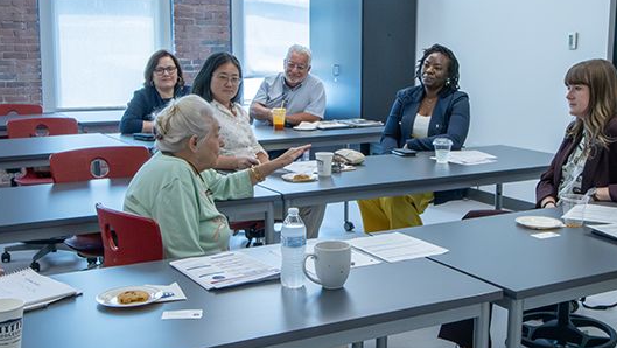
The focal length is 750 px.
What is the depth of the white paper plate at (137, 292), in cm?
189.6
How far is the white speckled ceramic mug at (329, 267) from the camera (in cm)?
196.1
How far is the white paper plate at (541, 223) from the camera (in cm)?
277.7
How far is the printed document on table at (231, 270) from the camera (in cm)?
212.3
